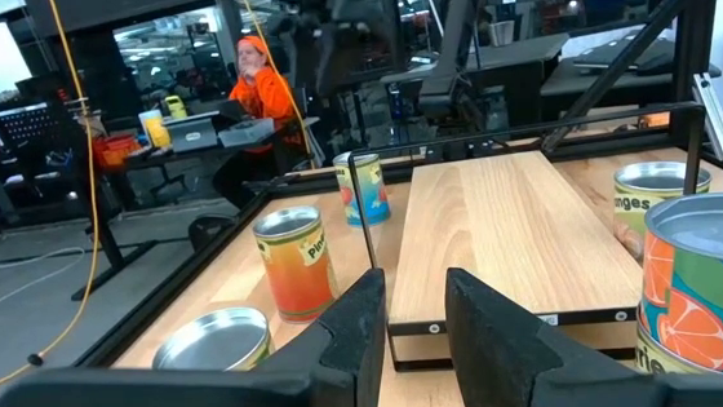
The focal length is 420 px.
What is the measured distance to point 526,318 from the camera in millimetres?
75

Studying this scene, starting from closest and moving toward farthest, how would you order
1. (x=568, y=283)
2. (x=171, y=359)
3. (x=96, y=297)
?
(x=171, y=359) < (x=568, y=283) < (x=96, y=297)

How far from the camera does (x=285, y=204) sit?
77.5 centimetres

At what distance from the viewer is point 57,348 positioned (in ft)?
7.165

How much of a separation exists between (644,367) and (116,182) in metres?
4.278

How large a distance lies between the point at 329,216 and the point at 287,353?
2.014 ft

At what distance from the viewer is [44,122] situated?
8.027 ft

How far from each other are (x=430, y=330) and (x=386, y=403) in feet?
0.204

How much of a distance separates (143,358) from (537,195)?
1.495 feet

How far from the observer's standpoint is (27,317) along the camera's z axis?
261.9 centimetres

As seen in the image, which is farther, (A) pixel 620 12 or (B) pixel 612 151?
(A) pixel 620 12

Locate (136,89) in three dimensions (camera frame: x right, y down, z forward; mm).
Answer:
(-1757, -887, 3317)

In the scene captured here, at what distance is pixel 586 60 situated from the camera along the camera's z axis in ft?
3.587

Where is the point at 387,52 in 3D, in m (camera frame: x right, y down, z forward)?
(0.035, -0.199, 0.554)

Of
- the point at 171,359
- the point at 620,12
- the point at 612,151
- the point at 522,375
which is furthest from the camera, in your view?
the point at 620,12

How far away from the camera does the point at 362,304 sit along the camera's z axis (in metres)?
0.082

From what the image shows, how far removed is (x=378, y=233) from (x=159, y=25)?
332.4 centimetres

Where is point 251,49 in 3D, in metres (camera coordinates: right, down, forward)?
(-0.586, -0.819, 2.257)

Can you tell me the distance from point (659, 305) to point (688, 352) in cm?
2.1

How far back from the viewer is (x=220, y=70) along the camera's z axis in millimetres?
3310

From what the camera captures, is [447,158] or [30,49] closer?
[447,158]

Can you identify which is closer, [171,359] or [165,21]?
[171,359]

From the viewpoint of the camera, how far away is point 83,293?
9.091ft
